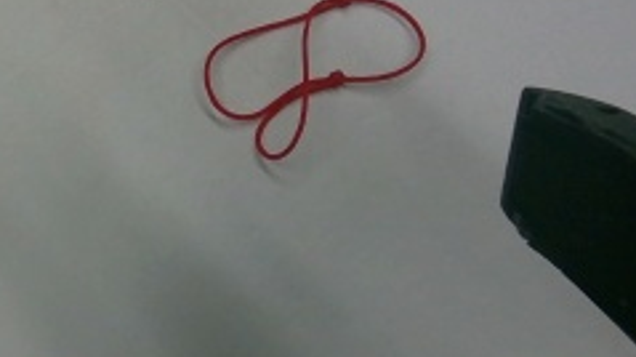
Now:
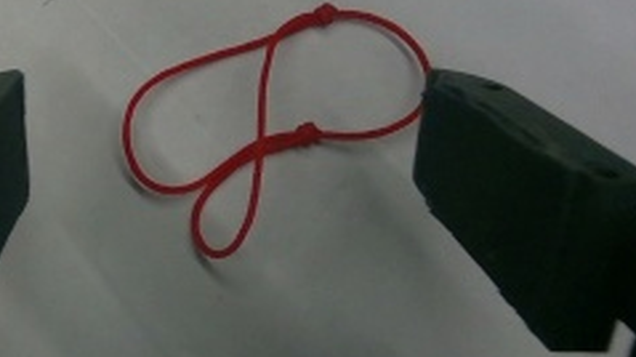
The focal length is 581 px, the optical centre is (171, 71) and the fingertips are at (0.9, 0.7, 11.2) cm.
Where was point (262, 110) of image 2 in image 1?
[305, 61]
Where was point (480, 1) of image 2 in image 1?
out of view
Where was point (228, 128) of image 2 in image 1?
[278, 77]
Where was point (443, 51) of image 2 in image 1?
[432, 24]
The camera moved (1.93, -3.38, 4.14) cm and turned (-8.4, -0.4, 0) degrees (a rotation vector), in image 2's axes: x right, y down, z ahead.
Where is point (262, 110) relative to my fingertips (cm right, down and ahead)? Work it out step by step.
Same point in image 1: (305, 61)
Lens distortion: small
Corrected for the turn = (305, 61) rotated by (8.4, 0.4, 0) degrees = (311, -25)
Disparity in y = -25 - 110 = -135 px
Pixels from centre = -25 - 71 = -96 px
Depth = (focal length * move down - pixels from centre * move ahead) / disparity = (581 * (-3.38) - (-96) * 4.14) / (-135) = (-1963.78 - (-397.44)) / (-135) = -1566.34 / (-135) = 11.6 cm
Right of the camera = (x - centre x) * depth / focal length = (262 - 171) * 11.6 / 581 = 1.8 cm
Down from the camera = (y - centre y) * depth / focal length = (110 - 71) * 11.6 / 581 = 0.8 cm
From the fingertips = (right, down, depth) - fingertips = (1.8, 0.8, 11.6) - (0.9, 0.7, 11.2) = (0.9, 0.1, 0.4) cm
If I closed now, would that point be between the fingertips? yes
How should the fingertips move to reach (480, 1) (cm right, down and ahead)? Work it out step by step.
Same point in image 1: out of view, so can't triangulate
Estimated depth ≈ 12.2 cm
Right of the camera = (x - centre x) * depth / focal length = (480 - 171) * 12.2 / 581 = 6.5 cm
Down from the camera = (y - centre y) * depth / focal length = (1 - 71) * 12.2 / 581 = -1.5 cm
From the fingertips = (right, down, depth) - fingertips = (6.5, -1.5, 12.2) - (0.9, 0.7, 11.2) = (5.6, -2.2, 1.0) cm
If I closed now, would that point be between the fingertips? no
